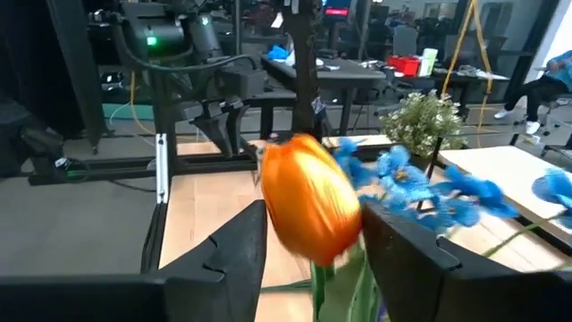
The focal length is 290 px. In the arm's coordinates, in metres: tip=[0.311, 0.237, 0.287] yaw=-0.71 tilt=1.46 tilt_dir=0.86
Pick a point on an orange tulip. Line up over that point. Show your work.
Orange tulip: at (310, 197)
Spot straight below the gripper: (319, 209)
Gap right in the picture ≈ -0.004 m
Gap up in the picture ≈ -0.006 m, ignoring height (the point only appears above the landing spot because of the viewpoint)
Picture right, in the arm's axes = (cos(yaw), sin(yaw)) = (cos(-0.71), sin(-0.71)) = (0.758, -0.652)
Picture up, in the arm's axes = (-sin(yaw), cos(yaw)) = (0.652, 0.758)
Move = gap right × picture right + gap up × picture up = -0.004 × (0.758, -0.652) + (-0.006) × (0.652, 0.758) = (-0.007, -0.002) m
New position = tip + move = (0.311, 0.237) + (-0.007, -0.002) = (0.304, 0.235) m
Length of the move = √((-0.007)² + (-0.002)²) = 0.007 m
Lined up to begin with (within 0.02 m)? 0.007 < 0.02, so yes
